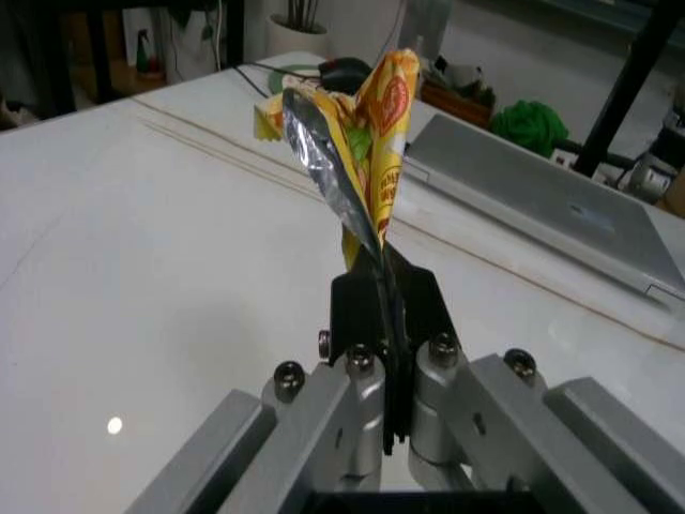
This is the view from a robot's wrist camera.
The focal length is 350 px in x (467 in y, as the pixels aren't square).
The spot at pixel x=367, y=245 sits 13.0 cm from the camera.
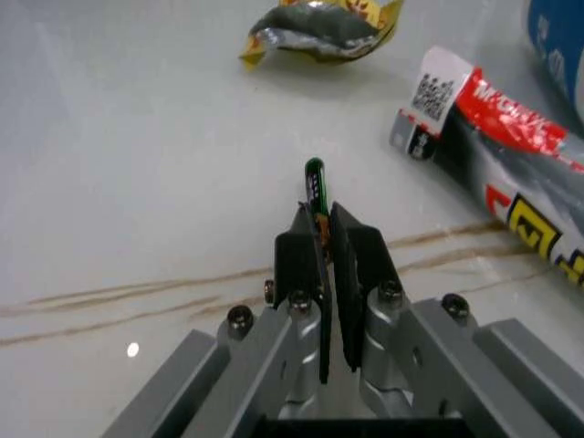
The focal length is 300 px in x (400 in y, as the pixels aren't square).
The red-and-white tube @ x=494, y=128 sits 13.6 cm from the camera.
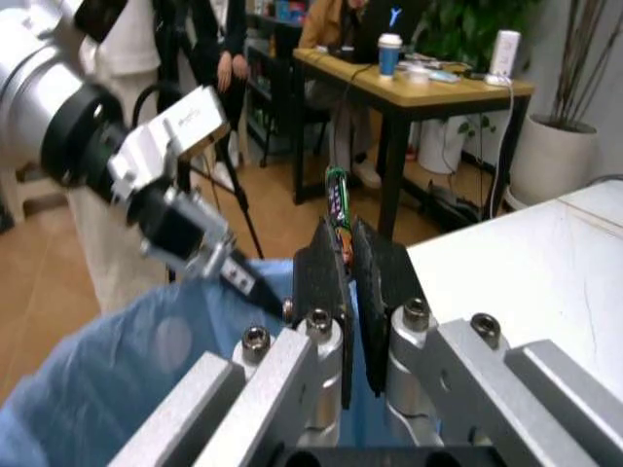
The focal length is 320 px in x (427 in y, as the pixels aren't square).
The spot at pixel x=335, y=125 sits 199.0 cm from the camera.
